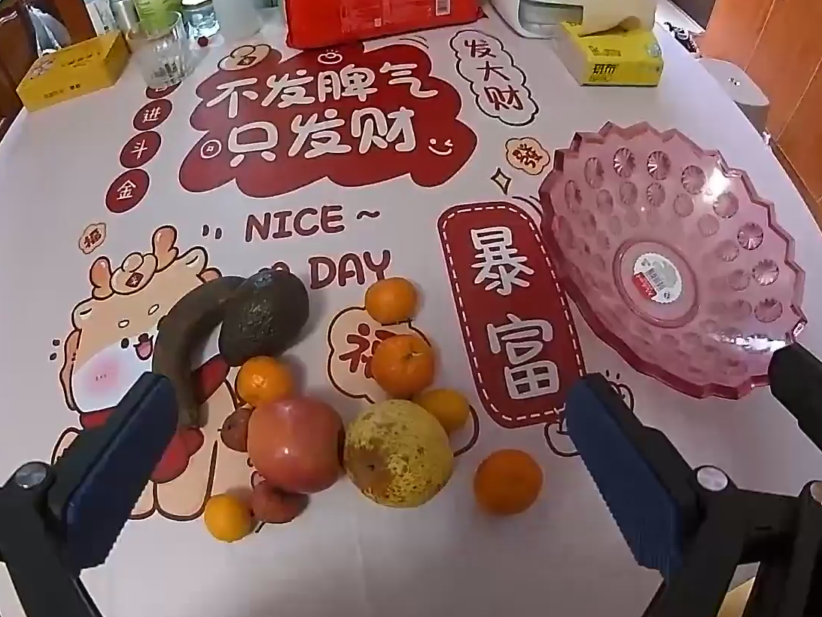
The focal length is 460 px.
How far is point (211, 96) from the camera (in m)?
0.557
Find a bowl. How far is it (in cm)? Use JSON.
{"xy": [664, 243], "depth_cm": 38.8}
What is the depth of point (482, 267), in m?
0.392
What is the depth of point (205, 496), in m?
0.288
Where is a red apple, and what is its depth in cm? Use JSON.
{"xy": [292, 434], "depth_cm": 26.4}
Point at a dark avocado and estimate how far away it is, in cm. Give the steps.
Pixel: (266, 312)
Opposite edges: (231, 365), (294, 275)
Apparent size = √((294 − 231)² + (365 − 275)²) = 110 px
True size ≈ 8.3 cm
Depth = focal length × true size / apparent size = 460 × 8.3 / 110 = 34.7 cm
